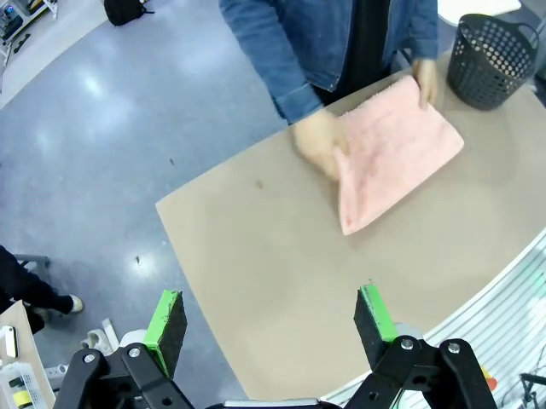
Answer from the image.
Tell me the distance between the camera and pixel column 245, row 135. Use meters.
about 1.79m
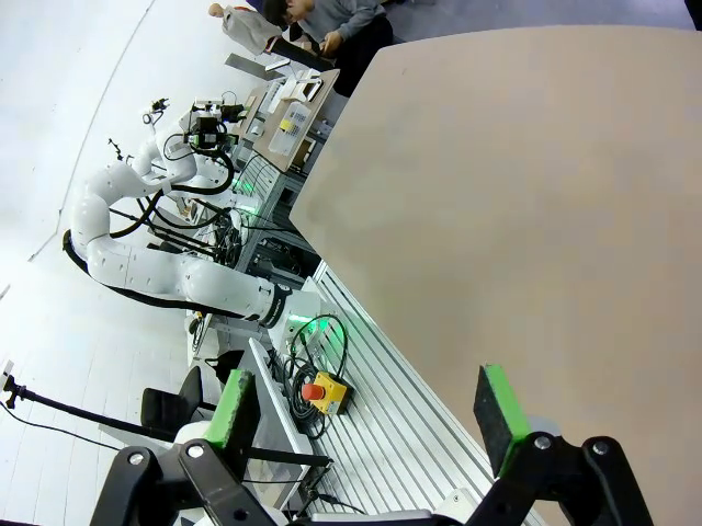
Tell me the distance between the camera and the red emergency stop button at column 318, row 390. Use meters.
about 0.86m
